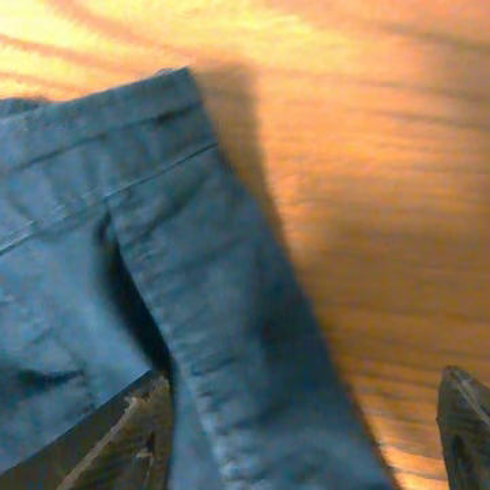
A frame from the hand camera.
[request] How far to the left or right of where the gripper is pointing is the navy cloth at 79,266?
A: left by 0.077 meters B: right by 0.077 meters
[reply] A
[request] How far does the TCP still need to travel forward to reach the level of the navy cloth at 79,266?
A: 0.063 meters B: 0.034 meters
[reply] A
